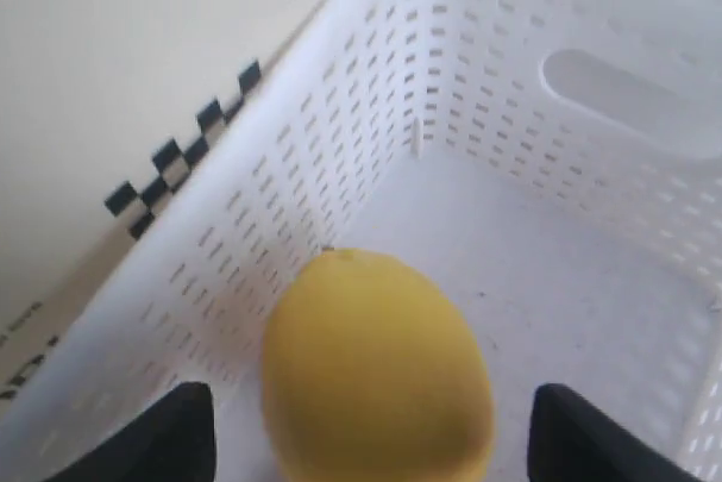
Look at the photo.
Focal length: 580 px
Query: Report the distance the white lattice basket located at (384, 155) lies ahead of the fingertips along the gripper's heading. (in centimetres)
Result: 10.5 centimetres
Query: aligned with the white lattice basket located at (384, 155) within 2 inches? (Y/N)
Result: Y
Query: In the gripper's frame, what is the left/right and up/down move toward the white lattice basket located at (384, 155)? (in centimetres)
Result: right 0.5 centimetres, then up 3.7 centimetres
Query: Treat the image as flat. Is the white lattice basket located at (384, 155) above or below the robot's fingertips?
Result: above
